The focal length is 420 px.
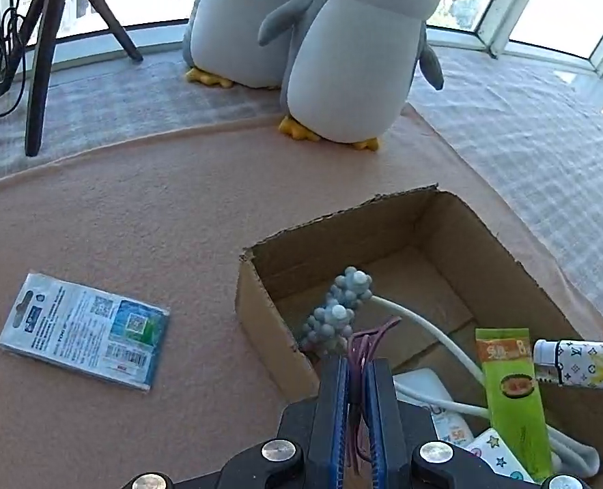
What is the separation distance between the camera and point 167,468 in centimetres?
20.0

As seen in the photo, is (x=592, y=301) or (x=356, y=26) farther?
(x=592, y=301)

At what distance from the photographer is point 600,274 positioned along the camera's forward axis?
0.389 m

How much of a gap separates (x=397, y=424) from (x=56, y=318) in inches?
9.01

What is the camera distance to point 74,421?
203 mm

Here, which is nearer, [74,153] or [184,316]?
[184,316]

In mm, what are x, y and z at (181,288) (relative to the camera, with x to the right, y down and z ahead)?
(-81, 29, 275)

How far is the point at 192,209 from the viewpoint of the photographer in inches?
12.63

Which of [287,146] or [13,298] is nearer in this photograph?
[13,298]

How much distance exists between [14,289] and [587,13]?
139.7 centimetres

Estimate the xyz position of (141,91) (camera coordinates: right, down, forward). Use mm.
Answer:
(-177, -164, 413)

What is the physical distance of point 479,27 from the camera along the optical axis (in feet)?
2.501

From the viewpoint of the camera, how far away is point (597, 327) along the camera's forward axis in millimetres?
330

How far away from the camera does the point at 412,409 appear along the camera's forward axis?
9.4 cm

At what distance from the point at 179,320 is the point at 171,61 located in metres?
0.347

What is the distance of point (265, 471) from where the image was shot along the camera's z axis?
0.237 ft

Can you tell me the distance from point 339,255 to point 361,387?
0.574 ft
